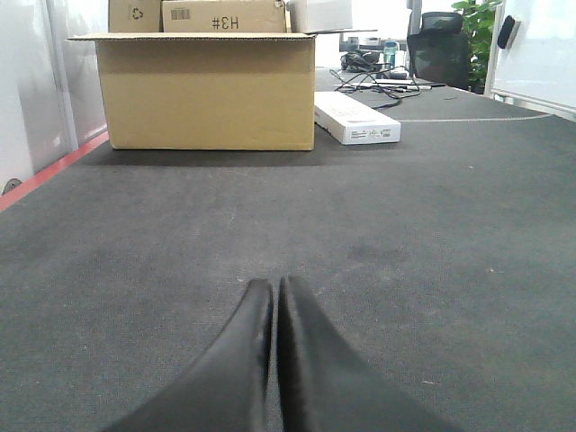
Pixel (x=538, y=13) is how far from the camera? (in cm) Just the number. 146.4
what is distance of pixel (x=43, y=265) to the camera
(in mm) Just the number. 506
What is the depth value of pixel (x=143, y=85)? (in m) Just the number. 0.922
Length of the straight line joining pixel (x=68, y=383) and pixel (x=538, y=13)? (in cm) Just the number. 168.2
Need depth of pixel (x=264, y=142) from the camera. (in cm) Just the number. 97.2
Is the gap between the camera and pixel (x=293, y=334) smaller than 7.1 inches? yes
